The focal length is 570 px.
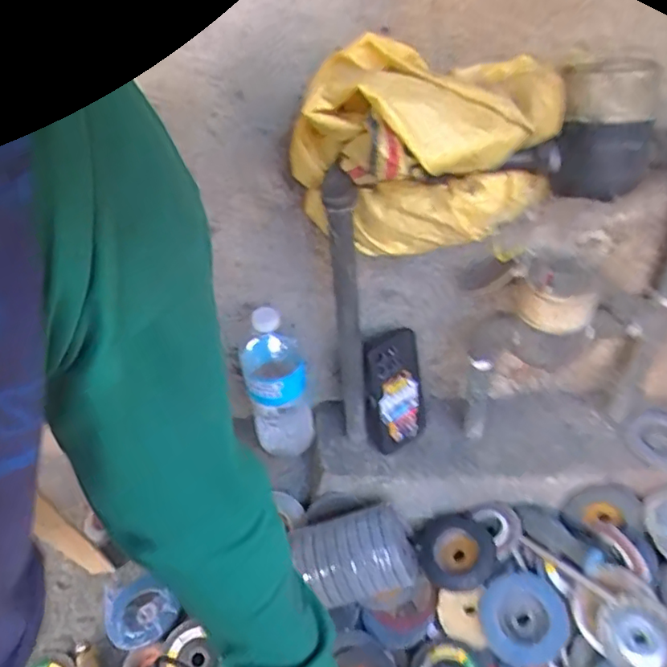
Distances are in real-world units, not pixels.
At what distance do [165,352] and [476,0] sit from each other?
460mm

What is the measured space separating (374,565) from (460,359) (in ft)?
1.069

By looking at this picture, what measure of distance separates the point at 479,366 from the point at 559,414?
195mm

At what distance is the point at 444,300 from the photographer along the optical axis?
0.757 metres

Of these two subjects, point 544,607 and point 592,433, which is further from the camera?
point 592,433

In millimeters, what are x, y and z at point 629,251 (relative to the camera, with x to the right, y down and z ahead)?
(376, -104, 728)

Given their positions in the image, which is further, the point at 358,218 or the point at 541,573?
the point at 541,573

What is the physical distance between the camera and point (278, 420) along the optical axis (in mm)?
838

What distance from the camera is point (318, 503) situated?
777 millimetres

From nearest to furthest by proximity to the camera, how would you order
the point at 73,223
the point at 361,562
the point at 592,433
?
the point at 73,223
the point at 361,562
the point at 592,433

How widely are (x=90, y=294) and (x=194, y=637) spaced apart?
65.4 centimetres

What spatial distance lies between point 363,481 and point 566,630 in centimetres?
29.2

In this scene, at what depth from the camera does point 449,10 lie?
1.752ft

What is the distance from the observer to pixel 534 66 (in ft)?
1.758

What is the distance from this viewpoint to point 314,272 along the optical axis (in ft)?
2.343

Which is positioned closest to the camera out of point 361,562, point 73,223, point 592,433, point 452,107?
point 73,223

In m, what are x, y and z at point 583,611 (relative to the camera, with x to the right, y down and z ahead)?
(0.293, 0.326, 0.671)

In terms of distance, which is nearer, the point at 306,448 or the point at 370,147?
the point at 370,147

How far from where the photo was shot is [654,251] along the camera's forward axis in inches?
27.95

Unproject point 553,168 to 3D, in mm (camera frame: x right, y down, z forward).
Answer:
(208, -156, 543)

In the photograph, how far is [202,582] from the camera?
422 millimetres

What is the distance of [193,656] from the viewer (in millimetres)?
718

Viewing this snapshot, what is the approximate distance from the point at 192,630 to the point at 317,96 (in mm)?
647
